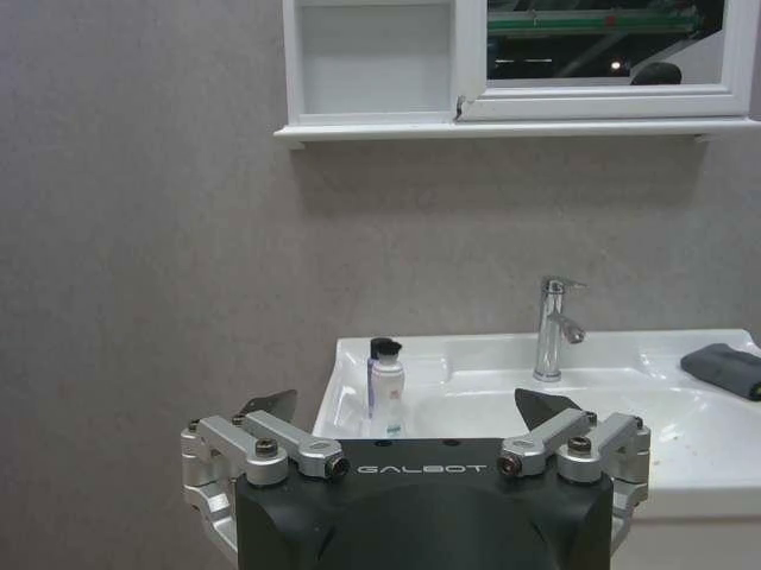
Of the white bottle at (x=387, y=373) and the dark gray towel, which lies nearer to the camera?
white bottle
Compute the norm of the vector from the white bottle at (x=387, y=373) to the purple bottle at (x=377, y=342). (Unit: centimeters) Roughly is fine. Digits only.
5
